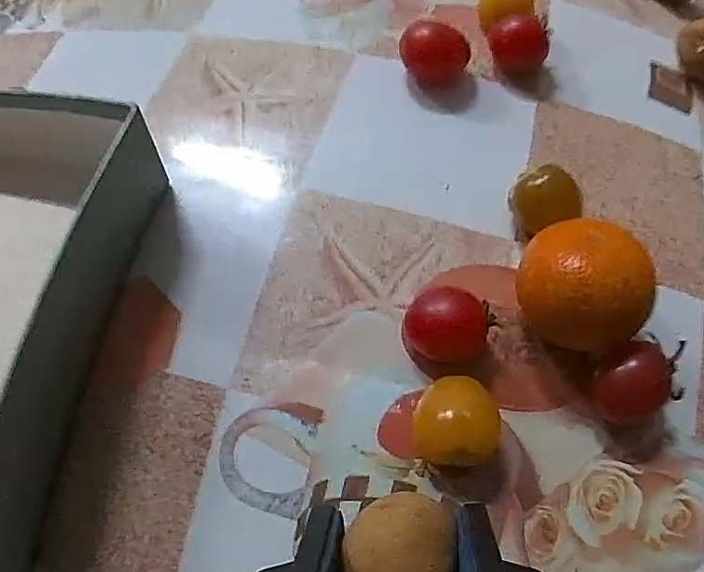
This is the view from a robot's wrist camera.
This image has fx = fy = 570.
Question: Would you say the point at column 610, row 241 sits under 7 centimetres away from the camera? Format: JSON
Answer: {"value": false}

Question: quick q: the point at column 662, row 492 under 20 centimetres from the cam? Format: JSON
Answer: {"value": true}

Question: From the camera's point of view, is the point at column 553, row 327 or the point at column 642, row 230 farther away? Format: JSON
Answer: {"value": "point at column 642, row 230"}

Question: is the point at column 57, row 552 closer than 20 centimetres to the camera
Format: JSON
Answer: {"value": true}

